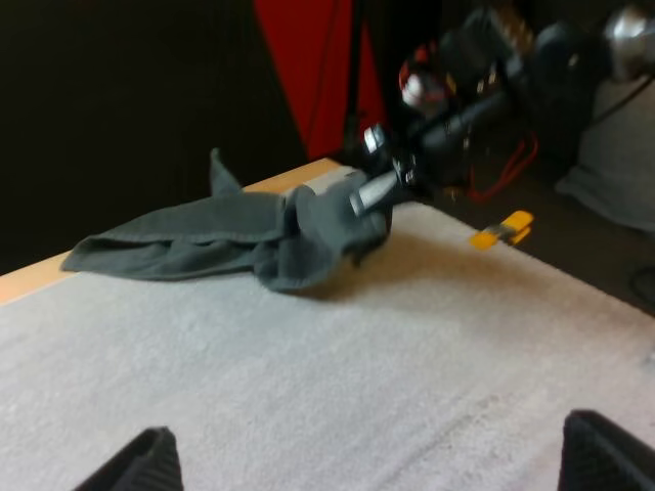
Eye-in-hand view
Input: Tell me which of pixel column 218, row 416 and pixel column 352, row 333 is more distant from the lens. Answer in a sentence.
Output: Pixel column 352, row 333 is the more distant one.
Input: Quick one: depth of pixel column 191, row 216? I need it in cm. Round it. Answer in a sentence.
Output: It's roughly 68 centimeters from the lens.
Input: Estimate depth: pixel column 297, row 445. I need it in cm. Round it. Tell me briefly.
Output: 47 centimeters or so.
